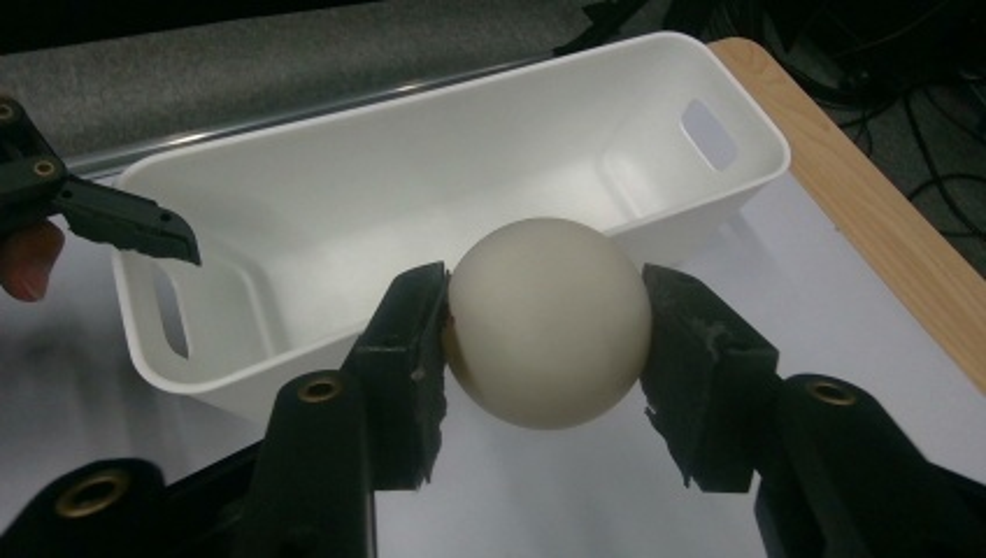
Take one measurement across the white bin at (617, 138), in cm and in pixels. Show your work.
True size ~ 27.4 cm
Edge pixels: (121, 310), (787, 148)
Apparent size = sqrt((787 - 121)**2 + (310 - 148)**2) = 685 px
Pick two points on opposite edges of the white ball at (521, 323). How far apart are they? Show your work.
True size ~ 3.6 cm
Edge pixels: (449, 323), (649, 323)
Apparent size = 649 - 449 = 200 px
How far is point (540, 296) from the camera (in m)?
0.085
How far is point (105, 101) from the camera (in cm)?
118.7
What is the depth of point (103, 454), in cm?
22.9
